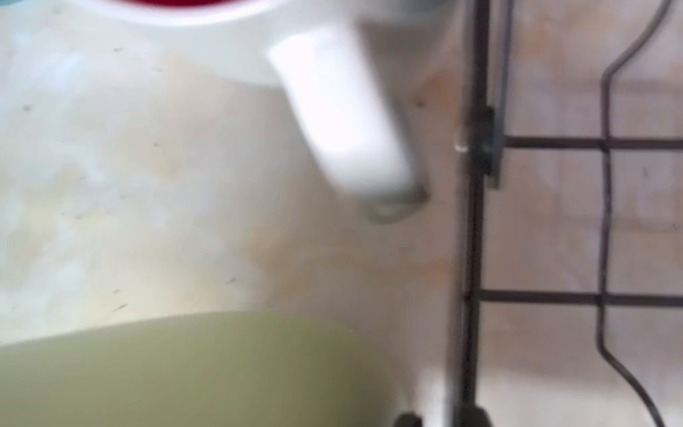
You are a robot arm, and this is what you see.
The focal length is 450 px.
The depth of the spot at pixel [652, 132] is one hundred eighteen millimetres.
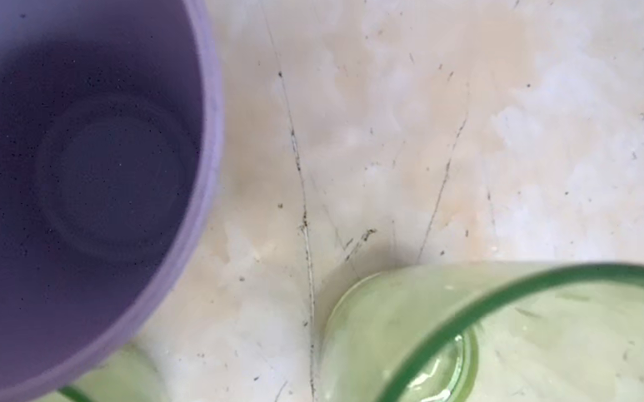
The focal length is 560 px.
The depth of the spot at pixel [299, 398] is two hundred thirteen millimetres.
